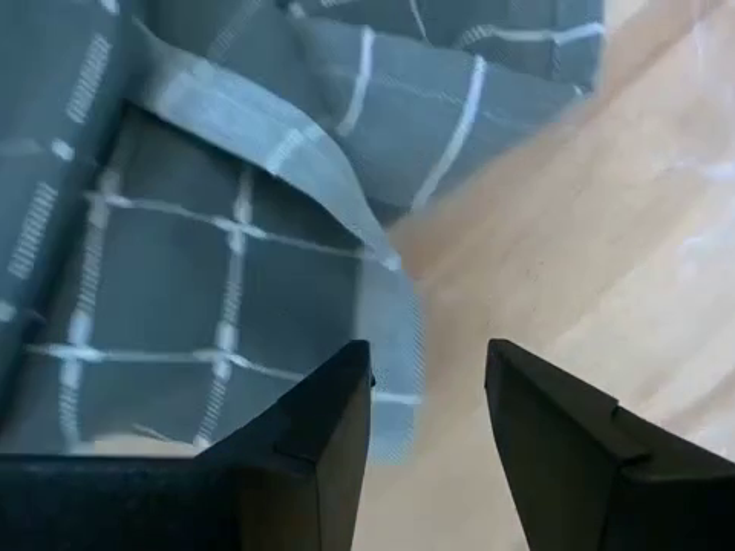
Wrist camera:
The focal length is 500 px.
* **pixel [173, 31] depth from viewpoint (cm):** 13
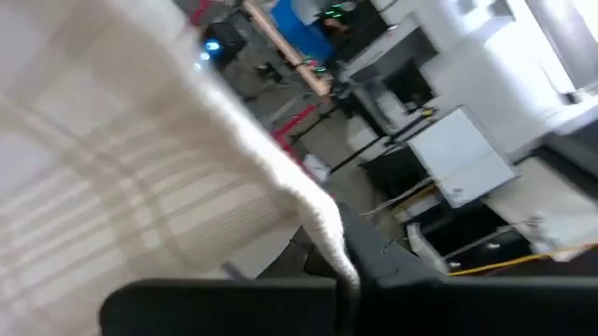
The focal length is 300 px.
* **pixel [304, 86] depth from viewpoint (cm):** 309
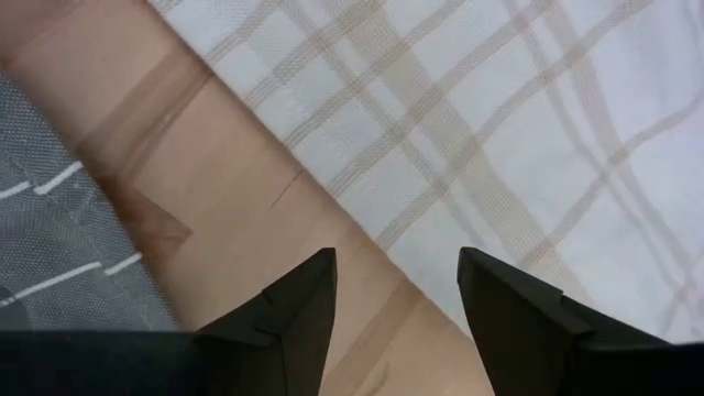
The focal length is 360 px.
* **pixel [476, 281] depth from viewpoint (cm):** 9
